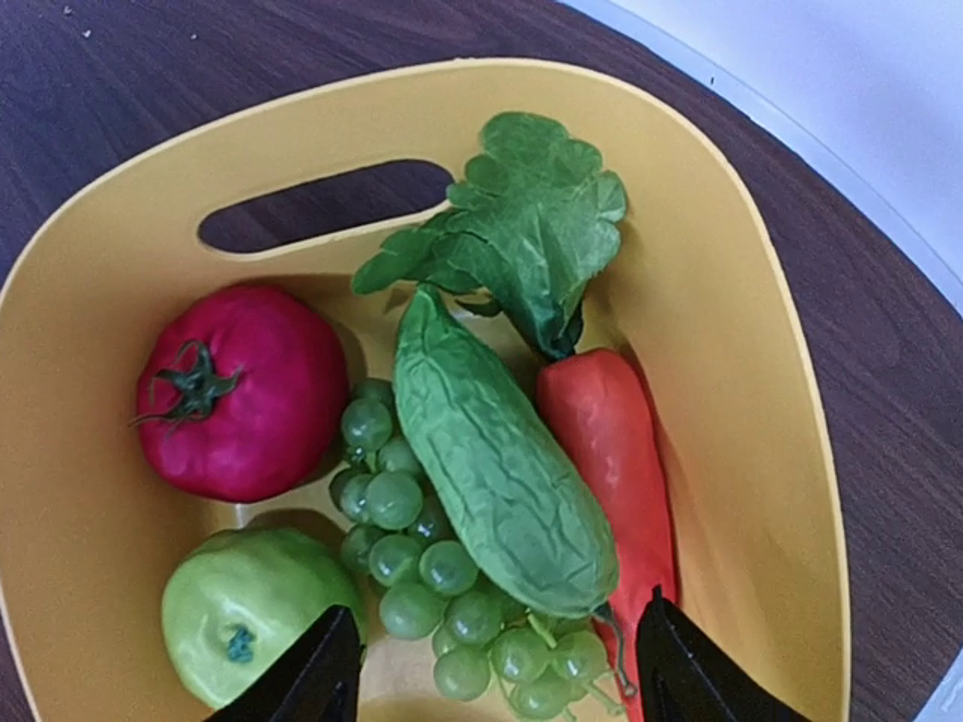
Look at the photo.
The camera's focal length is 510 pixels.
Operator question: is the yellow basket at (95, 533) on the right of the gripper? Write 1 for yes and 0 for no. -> 0
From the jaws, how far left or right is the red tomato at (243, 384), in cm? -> 8 cm to the left.
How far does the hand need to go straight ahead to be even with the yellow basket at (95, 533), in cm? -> I'd say 3 cm.
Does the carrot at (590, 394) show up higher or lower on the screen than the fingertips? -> The carrot at (590, 394) is higher in the 2D image.
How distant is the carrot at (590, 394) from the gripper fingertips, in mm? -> 89 mm, roughly.
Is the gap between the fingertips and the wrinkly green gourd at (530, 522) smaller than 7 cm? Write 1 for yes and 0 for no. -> 1
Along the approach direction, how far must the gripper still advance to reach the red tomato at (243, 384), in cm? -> It's 7 cm.
